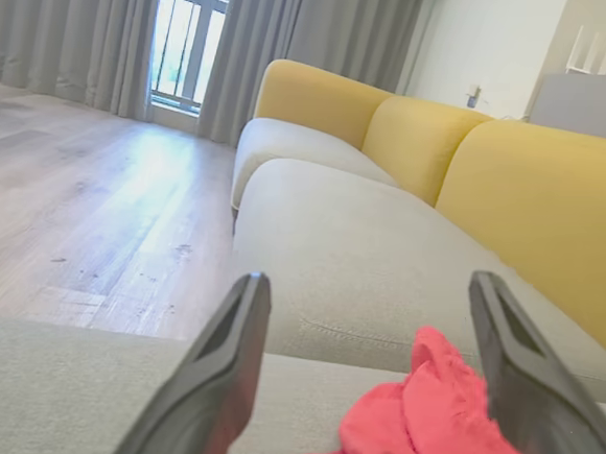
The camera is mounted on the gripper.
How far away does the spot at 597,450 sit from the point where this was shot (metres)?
~0.062 metres
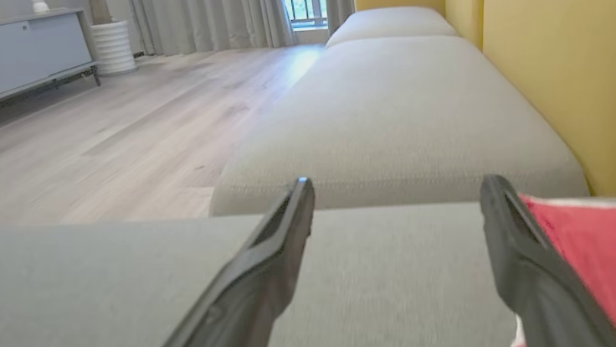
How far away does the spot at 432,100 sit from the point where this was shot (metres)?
~0.744 metres
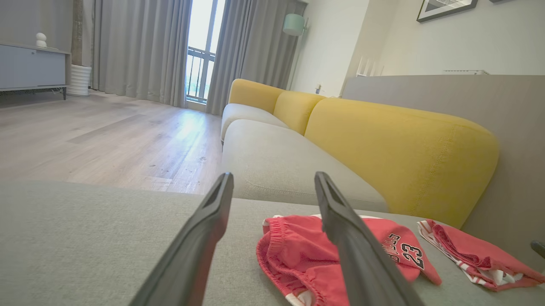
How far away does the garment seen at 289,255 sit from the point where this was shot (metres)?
~0.245 metres
